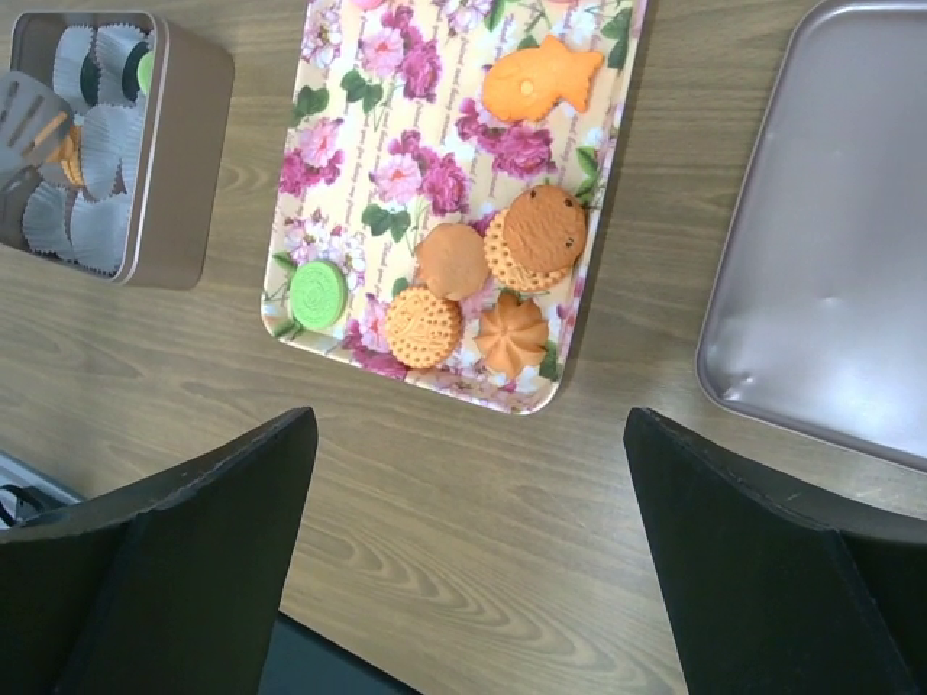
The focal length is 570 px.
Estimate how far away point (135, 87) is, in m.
0.407
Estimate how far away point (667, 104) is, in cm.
27.3
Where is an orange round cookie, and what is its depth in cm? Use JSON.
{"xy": [423, 322], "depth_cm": 32.3}
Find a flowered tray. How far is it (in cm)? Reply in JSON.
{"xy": [397, 151], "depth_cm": 33.9}
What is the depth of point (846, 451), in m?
0.244
